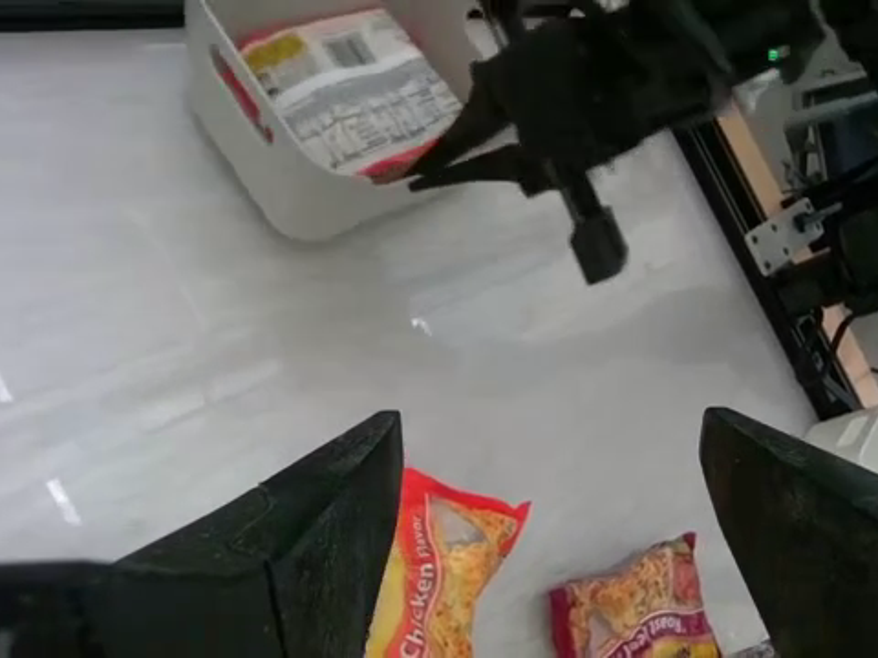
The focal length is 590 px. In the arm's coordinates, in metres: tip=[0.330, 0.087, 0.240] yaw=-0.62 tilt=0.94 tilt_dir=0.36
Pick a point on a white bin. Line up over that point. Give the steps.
White bin: pixel (308, 174)
Spot straight below the gripper: (228, 523)
Offset right in the picture ≈ -0.007 m (measured parallel to the ground, though from here the point appears right of the landing spot)
Offset up in the picture ≈ 0.158 m
Picture right, in the arm's axes = (cos(yaw), sin(yaw)) = (cos(-0.62), sin(-0.62)) = (0.814, -0.581)
Picture up, in the arm's axes = (-sin(yaw), cos(yaw)) = (0.581, 0.814)
Move = offset right · picture right + offset up · picture up = -0.007 · (0.814, -0.581) + 0.158 · (0.581, 0.814) = (0.086, 0.133) m
Goal = tip + move = (0.330, 0.087) + (0.086, 0.133) = (0.416, 0.220) m
Length of the move = √(0.086² + 0.133²) = 0.158 m
Lined up before the move (within 0.02 m)? 0.158 ≥ 0.02, so no
